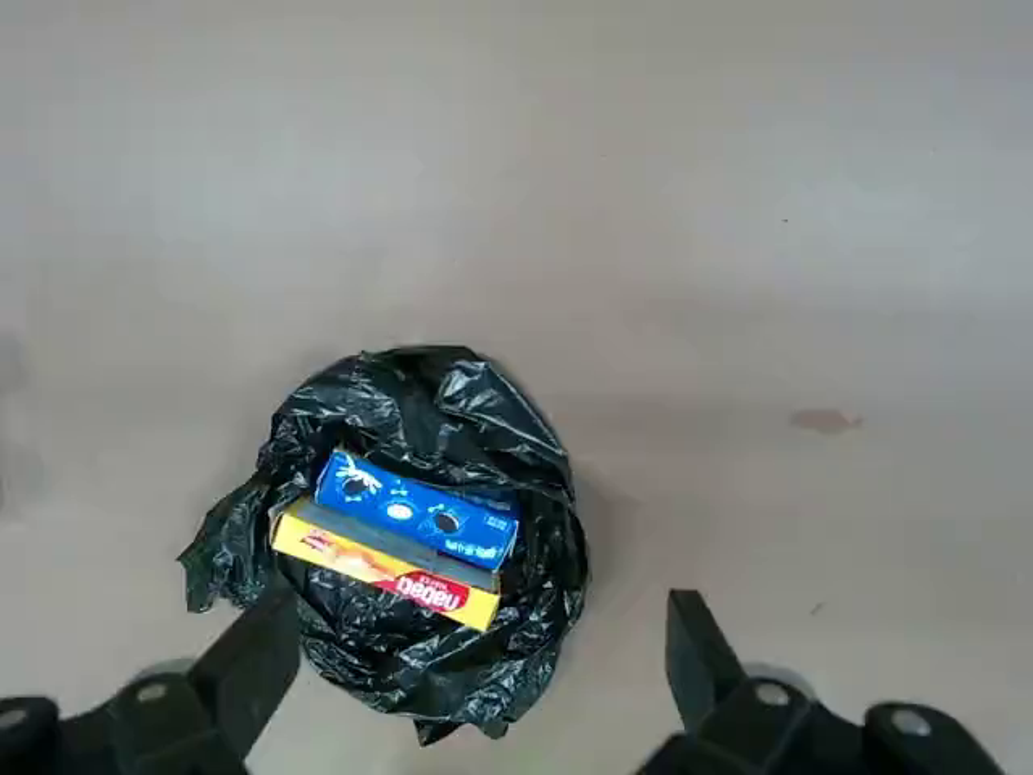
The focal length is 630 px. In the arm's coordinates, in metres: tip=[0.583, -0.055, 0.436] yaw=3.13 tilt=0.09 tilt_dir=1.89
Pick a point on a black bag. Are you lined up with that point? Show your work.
Black bag: pixel (436, 415)
Spot straight below the gripper: (505, 354)
Gap right in the image ~ -0.054 m
Gap up in the image ~ -0.036 m
Image right, in the arm's axes = (cos(yaw), sin(yaw)) = (cos(3.13), sin(3.13)) = (-1.000, 0.012)
Image up, in the arm's axes = (-sin(yaw), cos(yaw)) = (-0.012, -1.000)
Move = gap right * image right + gap up * image up = -0.054 * (-1.000, 0.012) + (-0.036) * (-0.012, -1.000) = (0.054, 0.035) m
Target = tip + move = (0.583, -0.055) + (0.054, 0.035) = (0.637, -0.020) m
Distance to move = sqrt(0.054**2 + 0.035**2) = 0.064 m
Lined up (within 0.02 m)? 0.064 >= 0.02, so no
